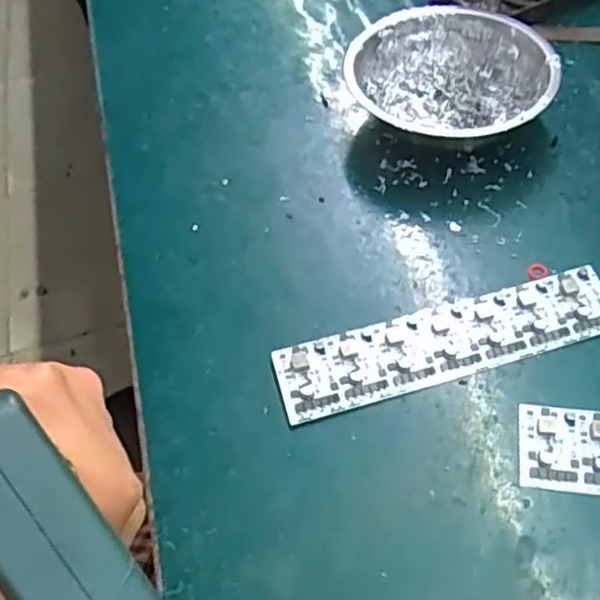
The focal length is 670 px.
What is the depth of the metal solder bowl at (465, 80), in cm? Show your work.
Endpoints: (343, 72), (562, 72)
True size ≈ 13.8 cm
Apparent size = 562 − 343 = 219 px
Depth = focal length × true size / apparent size = 670 × 13.8 / 219 = 42.2 cm
